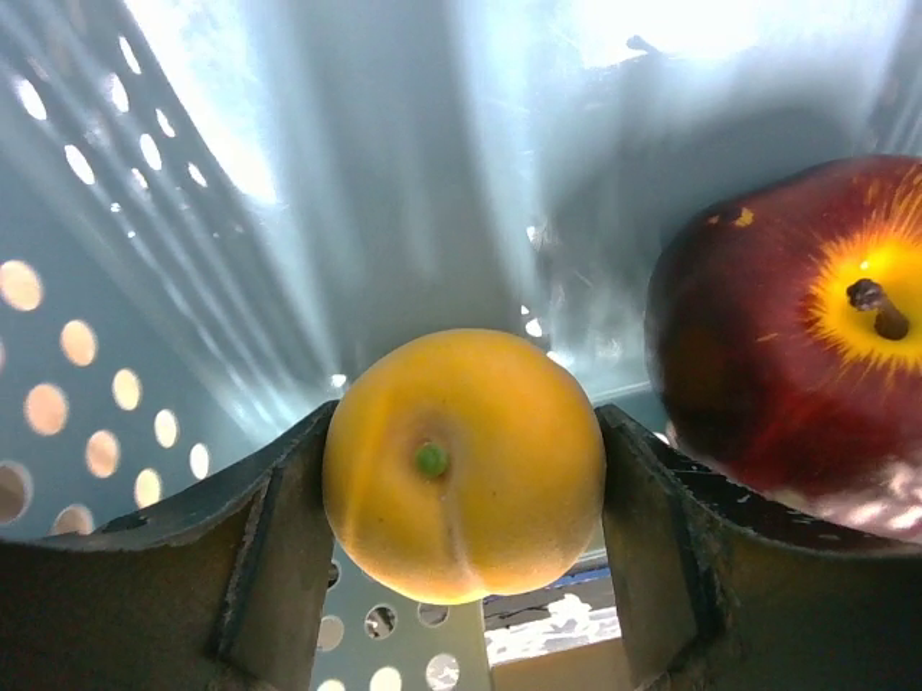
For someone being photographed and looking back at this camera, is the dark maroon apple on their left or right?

left

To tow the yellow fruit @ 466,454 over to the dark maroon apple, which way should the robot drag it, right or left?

right

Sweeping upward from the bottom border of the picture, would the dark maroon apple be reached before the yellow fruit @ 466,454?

no

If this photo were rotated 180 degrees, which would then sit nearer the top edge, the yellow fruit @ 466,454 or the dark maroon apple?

the yellow fruit

